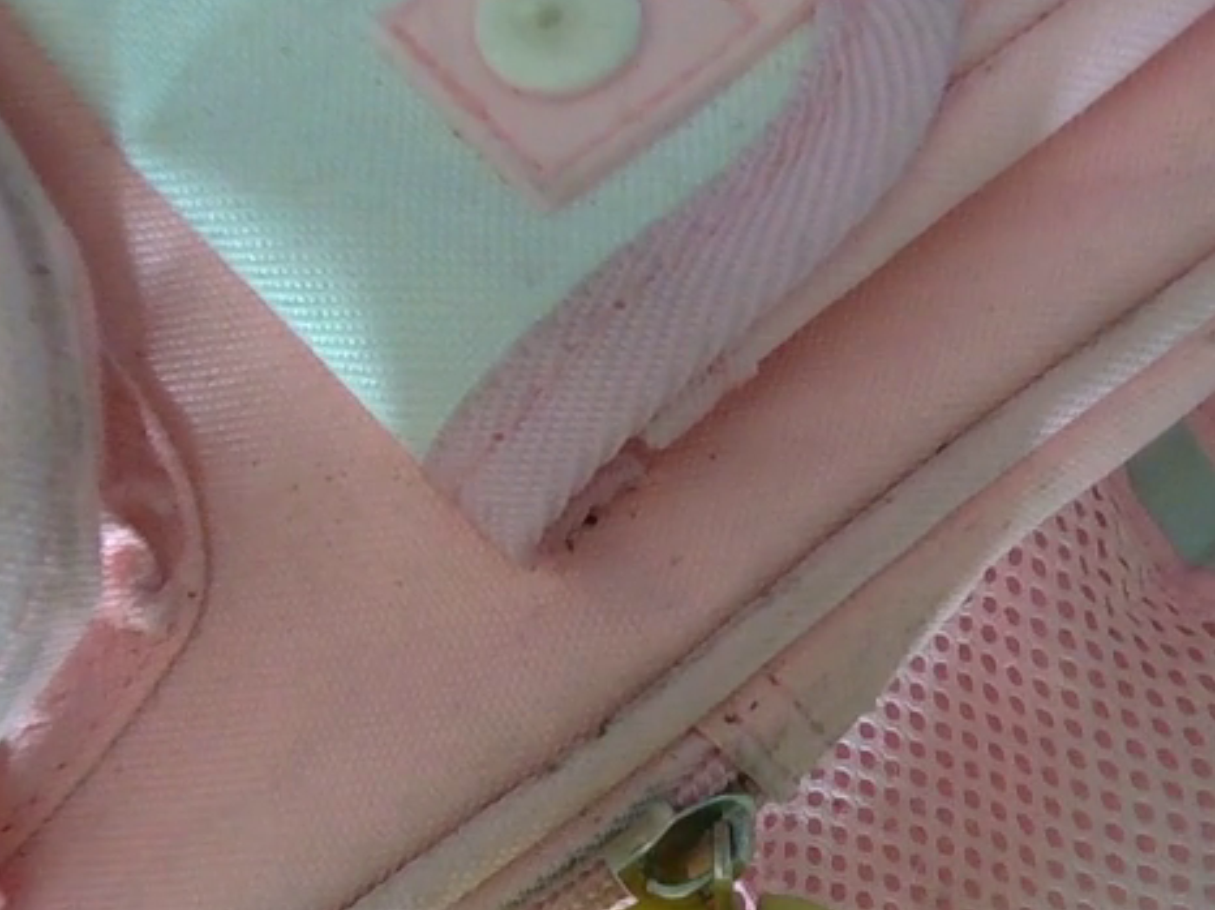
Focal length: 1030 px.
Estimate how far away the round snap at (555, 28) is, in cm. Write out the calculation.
Real size ≈ 1.4 cm
Opposite edges: (475, 28), (640, 28)
Size in the image = 640 - 475 = 165 px
Distance = focal length × real size / size in the image = 1030 × 1.4 / 165 = 8.7 cm
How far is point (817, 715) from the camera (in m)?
0.09
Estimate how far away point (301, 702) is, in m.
0.10
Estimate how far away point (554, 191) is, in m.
0.09
